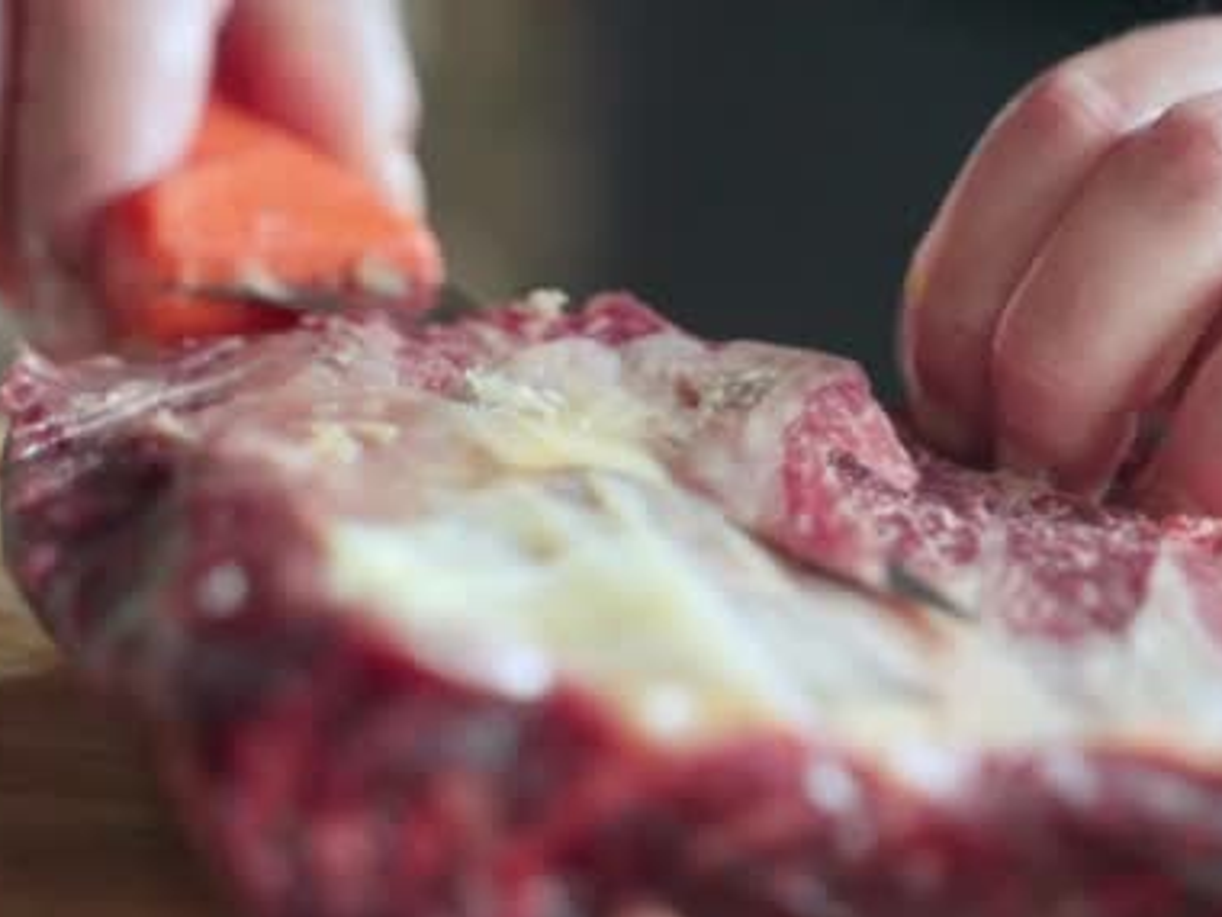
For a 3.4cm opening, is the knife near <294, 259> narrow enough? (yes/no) yes
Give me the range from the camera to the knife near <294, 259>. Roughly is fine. about 39cm
